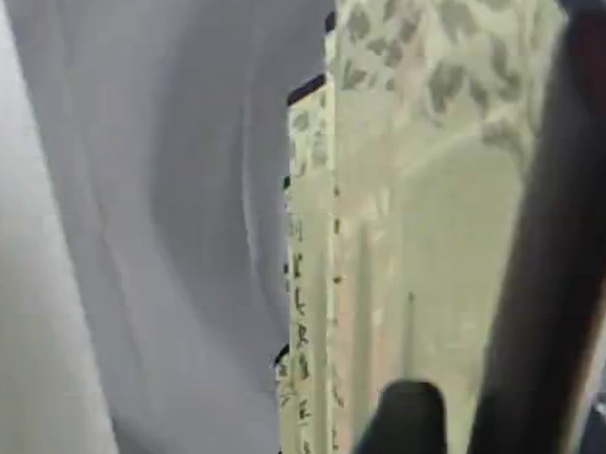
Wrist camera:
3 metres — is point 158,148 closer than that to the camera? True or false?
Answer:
True.
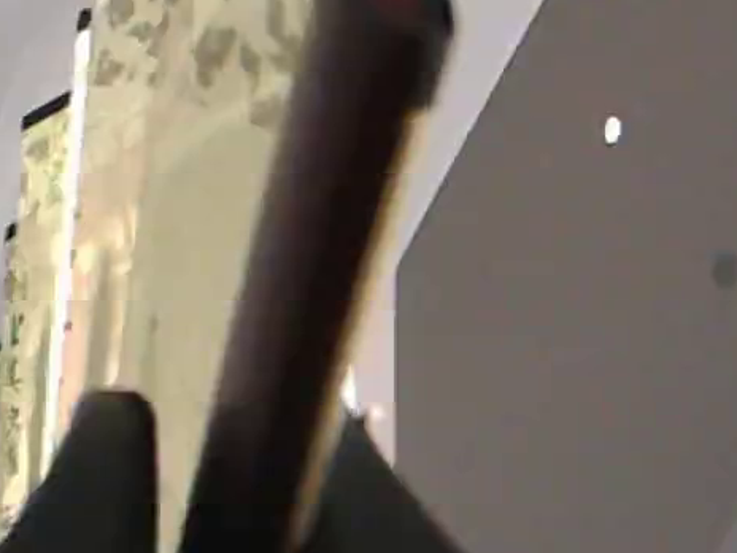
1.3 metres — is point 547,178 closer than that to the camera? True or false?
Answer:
False.
